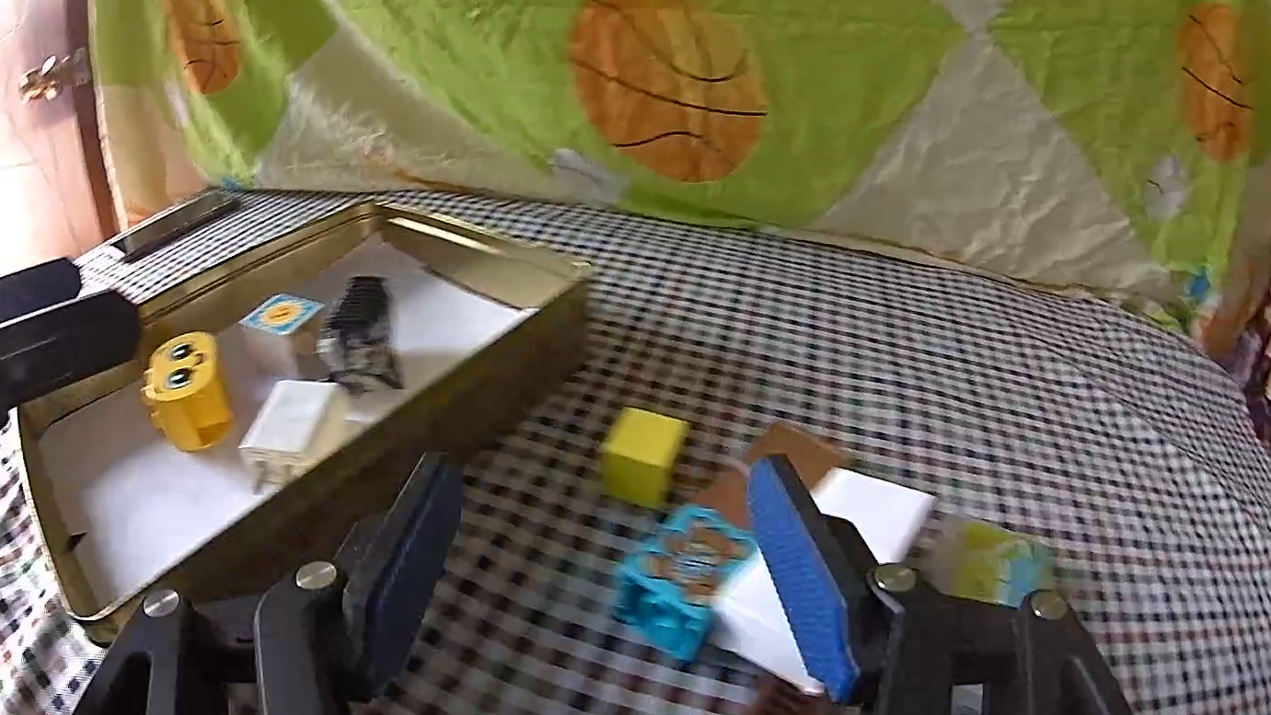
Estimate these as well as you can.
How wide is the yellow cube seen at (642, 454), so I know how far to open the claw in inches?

1.2 inches

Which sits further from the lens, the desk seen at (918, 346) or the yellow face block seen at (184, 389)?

the desk

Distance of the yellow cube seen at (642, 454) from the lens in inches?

8.5 inches

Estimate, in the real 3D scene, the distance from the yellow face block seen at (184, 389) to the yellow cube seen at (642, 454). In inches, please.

8.3 inches

